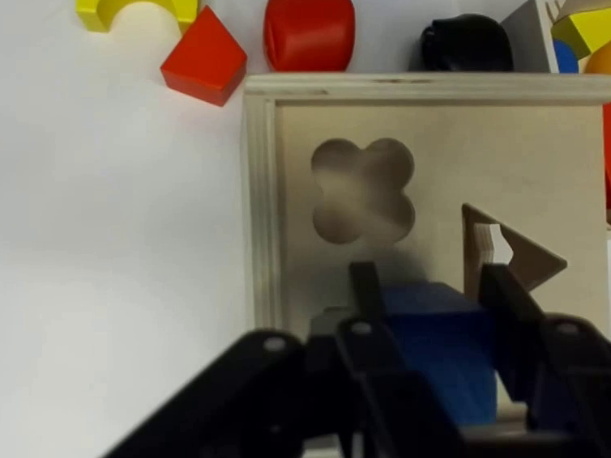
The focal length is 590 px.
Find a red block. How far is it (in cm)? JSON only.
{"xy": [204, 65], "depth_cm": 30.0}
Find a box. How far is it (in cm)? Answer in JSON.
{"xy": [463, 140], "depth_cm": 21.9}
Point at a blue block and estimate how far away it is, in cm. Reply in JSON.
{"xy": [564, 53], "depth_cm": 33.4}
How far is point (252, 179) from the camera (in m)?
0.21
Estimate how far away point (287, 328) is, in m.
0.21
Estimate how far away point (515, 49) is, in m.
0.33
